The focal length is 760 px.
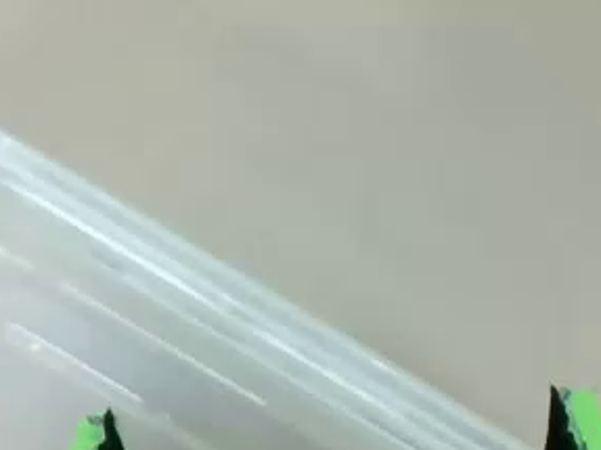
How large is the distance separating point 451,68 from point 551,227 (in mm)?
67

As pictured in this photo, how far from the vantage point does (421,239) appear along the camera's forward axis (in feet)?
0.832

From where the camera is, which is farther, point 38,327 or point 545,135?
point 545,135

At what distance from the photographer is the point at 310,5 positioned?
0.849ft

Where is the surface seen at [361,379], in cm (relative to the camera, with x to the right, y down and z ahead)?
(2.0, 5.1, 24.6)

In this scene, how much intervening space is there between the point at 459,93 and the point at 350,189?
2.08 inches

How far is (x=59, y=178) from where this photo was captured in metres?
0.242

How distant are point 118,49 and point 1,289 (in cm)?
8.9

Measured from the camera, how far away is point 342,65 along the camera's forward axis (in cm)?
25.7

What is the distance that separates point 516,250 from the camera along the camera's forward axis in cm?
25.7

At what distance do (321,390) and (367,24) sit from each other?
0.126 metres

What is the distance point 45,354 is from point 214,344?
5.6 centimetres

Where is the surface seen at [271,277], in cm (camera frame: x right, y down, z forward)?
(-1.0, 1.7, 24.6)

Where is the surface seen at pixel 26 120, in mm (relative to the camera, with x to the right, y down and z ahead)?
(-92, -35, 243)

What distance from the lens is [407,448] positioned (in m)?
0.245

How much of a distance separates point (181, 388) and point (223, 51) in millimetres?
113

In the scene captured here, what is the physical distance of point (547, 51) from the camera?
26.7 cm

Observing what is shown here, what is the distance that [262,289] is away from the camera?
0.246 meters

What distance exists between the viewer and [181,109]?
24.9 cm
